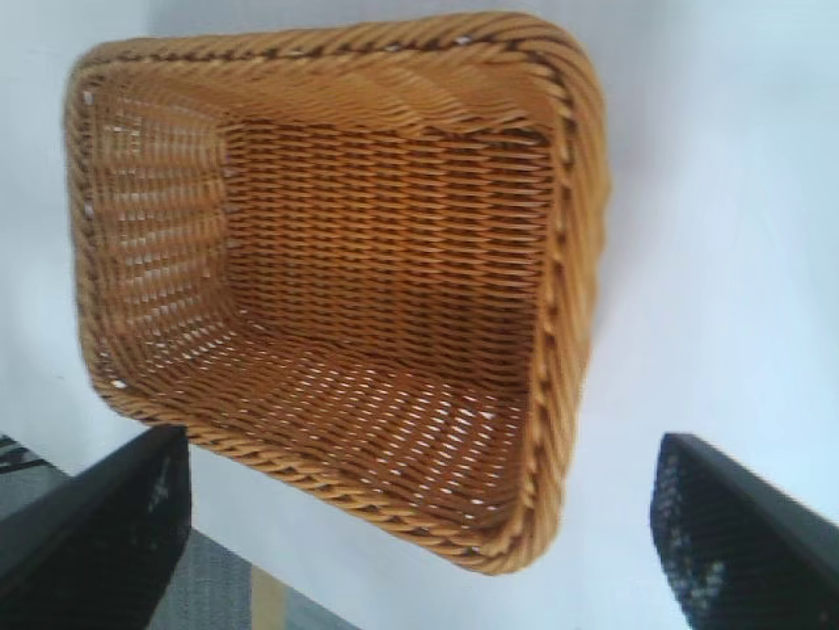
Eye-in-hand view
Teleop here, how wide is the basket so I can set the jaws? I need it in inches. 7.3 inches.
